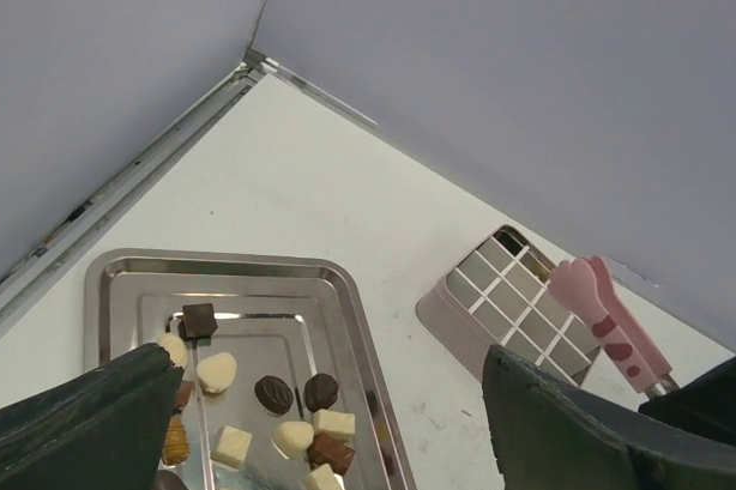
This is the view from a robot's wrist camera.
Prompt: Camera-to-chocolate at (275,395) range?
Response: 440 mm.

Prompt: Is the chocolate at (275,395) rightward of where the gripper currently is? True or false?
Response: False.

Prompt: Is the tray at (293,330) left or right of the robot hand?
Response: Left.

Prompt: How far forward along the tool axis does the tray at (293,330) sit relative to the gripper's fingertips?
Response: 208 mm.

